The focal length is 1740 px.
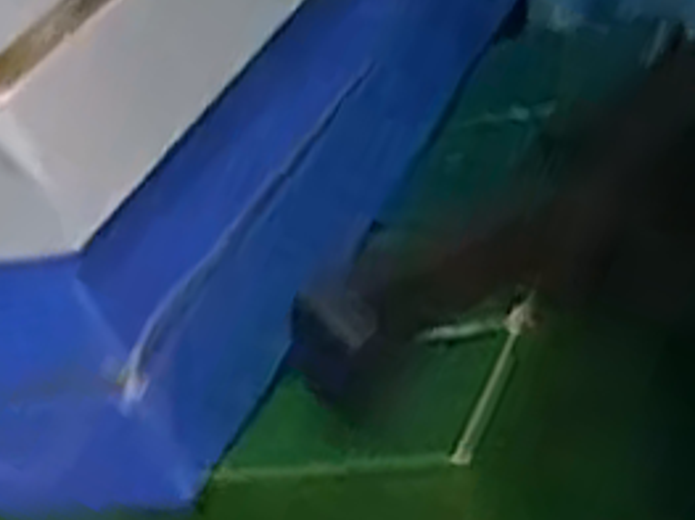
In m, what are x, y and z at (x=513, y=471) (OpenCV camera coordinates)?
(0.050, 0.063, 0.518)

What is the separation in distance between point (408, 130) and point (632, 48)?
0.315 feet

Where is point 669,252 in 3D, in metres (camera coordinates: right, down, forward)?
(0.091, -0.002, 0.489)

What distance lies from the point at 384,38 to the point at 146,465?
23.8 centimetres

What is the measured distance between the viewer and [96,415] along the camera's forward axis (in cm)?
40.4

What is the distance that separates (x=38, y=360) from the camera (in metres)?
0.398

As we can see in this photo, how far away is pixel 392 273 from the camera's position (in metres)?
0.510

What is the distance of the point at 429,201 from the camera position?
1.627ft

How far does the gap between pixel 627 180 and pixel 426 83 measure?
15.6cm

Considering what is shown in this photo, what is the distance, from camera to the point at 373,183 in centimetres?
62.3

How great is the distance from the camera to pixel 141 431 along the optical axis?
40.1cm

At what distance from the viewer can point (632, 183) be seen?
47.7 centimetres

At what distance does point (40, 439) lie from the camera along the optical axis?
41.6 centimetres

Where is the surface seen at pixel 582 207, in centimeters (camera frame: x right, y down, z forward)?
(6.6, -1.5, 48.4)

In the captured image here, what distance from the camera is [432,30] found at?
0.615 metres

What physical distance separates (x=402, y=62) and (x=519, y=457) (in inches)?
6.40
